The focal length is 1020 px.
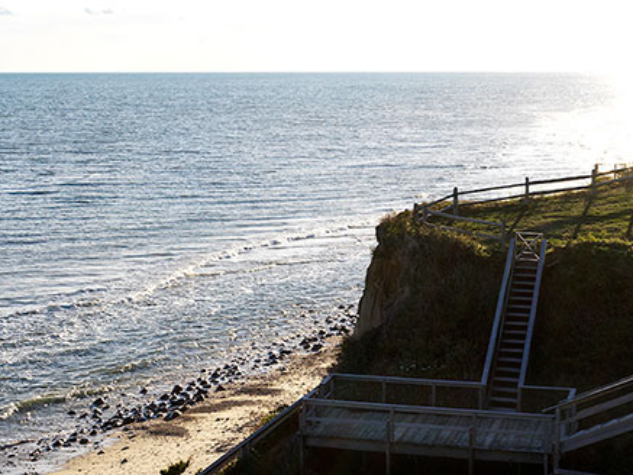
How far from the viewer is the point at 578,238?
2462 cm

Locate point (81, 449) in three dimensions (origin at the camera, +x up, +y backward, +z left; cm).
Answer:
(-626, -2959, 692)

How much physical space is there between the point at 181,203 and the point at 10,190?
1485cm

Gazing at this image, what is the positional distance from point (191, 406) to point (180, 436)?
2.92m

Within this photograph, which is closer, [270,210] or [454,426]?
[454,426]

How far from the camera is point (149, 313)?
43873 mm

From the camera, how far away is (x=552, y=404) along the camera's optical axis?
1877 centimetres

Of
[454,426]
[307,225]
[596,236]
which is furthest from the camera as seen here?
[307,225]

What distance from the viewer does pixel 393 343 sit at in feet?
77.5

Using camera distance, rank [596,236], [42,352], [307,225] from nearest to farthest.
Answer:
[596,236] < [42,352] < [307,225]

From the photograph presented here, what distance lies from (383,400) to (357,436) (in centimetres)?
143

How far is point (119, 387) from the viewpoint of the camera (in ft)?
115

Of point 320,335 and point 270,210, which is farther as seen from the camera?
point 270,210

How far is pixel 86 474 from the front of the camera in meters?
27.6

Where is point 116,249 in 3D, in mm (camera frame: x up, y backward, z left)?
(-698, -55760, 11097)

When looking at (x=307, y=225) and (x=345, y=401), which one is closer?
(x=345, y=401)

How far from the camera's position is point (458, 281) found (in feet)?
78.5

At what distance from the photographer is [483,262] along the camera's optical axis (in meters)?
23.9

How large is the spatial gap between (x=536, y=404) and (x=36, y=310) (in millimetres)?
28840

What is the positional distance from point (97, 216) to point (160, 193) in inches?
439

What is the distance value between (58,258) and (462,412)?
39018 millimetres

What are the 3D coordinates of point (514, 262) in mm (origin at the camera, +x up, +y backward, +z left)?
(-564, -23438, -4380)

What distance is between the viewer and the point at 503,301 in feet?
73.6
